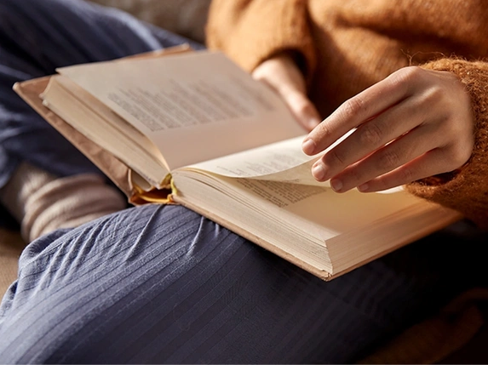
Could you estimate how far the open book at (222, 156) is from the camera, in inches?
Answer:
about 21.0 in
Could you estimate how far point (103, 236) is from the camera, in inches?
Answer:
about 18.8 in
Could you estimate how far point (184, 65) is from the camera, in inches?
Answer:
about 24.1 in
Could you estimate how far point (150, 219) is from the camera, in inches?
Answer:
about 19.3 in
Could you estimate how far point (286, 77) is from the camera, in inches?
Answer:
about 25.6 in
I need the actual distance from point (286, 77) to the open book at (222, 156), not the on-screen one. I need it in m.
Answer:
about 0.138 m
